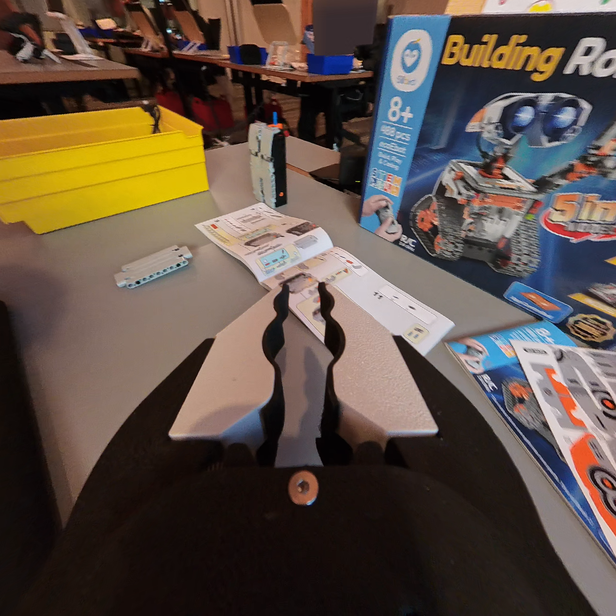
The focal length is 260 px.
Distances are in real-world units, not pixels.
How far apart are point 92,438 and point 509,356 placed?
0.36m

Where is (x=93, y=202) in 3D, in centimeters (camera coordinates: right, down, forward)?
(-32.4, -15.9, 39.1)

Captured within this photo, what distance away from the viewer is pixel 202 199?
466mm

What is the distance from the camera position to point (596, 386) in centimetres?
22.6

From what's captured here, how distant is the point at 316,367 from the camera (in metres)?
0.24

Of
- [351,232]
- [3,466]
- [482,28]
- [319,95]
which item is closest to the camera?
[3,466]

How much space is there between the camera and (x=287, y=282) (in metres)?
0.30

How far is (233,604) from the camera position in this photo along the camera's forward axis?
1.48 inches

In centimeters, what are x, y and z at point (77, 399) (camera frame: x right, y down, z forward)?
(-18.9, 7.5, 21.1)

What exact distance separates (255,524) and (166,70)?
16.130 ft

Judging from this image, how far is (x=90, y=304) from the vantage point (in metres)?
0.28

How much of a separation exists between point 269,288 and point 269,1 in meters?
2.55

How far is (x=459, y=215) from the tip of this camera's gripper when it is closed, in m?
0.24

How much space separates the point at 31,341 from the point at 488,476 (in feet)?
1.19

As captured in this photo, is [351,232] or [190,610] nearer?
[190,610]

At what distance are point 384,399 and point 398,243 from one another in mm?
340

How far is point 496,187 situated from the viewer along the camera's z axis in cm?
25.0

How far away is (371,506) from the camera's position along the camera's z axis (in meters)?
0.05

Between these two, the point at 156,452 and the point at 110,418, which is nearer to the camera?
the point at 156,452

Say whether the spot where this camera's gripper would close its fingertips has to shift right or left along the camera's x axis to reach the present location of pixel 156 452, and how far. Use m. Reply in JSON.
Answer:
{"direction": "left", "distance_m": 0.033}

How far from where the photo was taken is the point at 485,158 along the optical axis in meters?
0.25

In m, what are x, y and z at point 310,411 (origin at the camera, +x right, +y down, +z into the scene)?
(0.002, 0.083, 0.209)

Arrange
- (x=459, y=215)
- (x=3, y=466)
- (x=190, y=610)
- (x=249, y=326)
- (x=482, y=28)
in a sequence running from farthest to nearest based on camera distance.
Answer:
(x=459, y=215) > (x=482, y=28) > (x=3, y=466) > (x=249, y=326) > (x=190, y=610)

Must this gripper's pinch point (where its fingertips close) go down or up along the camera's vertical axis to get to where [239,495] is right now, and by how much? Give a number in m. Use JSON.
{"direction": "down", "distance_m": 0.049}

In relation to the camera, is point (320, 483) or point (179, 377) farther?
point (179, 377)

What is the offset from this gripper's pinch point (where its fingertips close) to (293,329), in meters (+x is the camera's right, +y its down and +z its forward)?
(-0.013, 0.036, 0.114)

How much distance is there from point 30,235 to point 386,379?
53.5 cm
